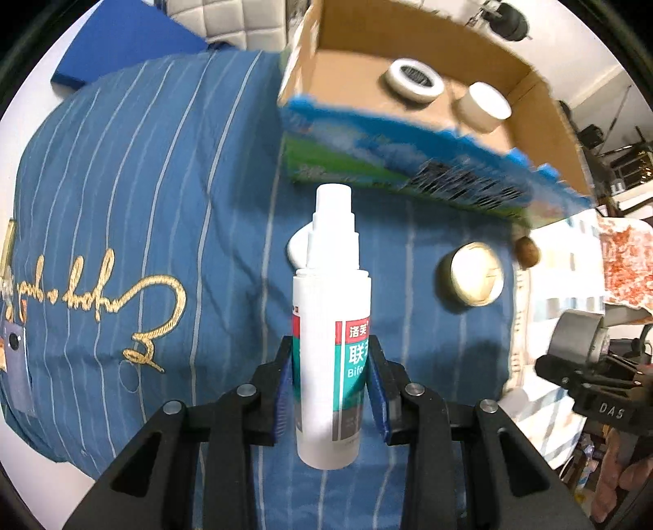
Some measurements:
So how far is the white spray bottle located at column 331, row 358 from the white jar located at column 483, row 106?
0.371m.
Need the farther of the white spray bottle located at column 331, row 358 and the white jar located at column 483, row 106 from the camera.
The white jar.
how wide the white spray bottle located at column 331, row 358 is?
0.030m.
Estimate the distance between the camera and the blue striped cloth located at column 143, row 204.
0.217m.
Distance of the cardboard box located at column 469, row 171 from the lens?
0.191m.
